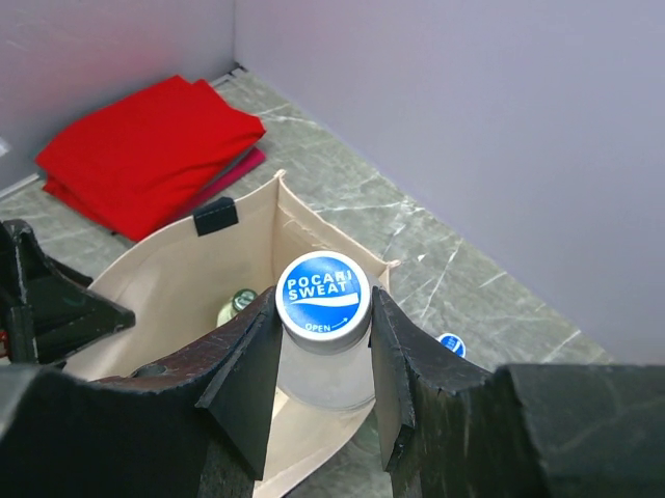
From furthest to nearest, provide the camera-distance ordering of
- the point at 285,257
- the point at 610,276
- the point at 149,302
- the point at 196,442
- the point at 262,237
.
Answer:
the point at 610,276
the point at 285,257
the point at 262,237
the point at 149,302
the point at 196,442

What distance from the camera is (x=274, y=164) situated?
28.22 inches

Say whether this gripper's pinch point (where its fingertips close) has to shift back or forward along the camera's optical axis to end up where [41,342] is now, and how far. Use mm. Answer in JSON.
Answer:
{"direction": "forward", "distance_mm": 129}

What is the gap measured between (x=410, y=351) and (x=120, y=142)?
0.662 metres

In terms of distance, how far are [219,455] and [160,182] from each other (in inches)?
23.16

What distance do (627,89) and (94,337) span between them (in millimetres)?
575

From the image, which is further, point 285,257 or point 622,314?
point 622,314

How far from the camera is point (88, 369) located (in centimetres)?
31.4

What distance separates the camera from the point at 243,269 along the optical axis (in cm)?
45.8

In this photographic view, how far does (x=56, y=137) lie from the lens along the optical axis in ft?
1.965

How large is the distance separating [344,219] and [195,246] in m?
0.344

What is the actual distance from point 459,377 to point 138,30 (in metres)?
0.760

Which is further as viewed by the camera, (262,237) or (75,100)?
(75,100)

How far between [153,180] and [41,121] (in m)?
0.203

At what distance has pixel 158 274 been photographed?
361mm

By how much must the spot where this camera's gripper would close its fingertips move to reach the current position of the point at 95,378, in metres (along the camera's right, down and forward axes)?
(-0.188, 0.086, 0.169)

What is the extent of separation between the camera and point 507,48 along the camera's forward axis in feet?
1.634

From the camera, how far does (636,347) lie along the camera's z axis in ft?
2.044

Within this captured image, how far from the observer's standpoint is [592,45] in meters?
0.441

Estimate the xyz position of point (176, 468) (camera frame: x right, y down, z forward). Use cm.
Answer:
(-2.5, 3.3, 6.0)

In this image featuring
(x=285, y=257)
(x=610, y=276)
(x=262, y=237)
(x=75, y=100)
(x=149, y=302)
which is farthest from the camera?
(x=75, y=100)

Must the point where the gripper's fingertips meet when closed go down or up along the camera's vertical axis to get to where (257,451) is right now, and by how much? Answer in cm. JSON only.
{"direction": "down", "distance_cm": 3.3}

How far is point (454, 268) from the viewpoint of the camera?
2.241 ft

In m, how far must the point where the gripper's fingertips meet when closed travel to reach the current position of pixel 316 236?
0.241

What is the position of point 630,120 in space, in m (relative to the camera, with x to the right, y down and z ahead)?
(0.330, -0.143, 0.459)

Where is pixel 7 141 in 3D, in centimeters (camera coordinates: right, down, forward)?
(-48.7, -15.4, 59.1)

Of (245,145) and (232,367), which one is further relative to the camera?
(245,145)
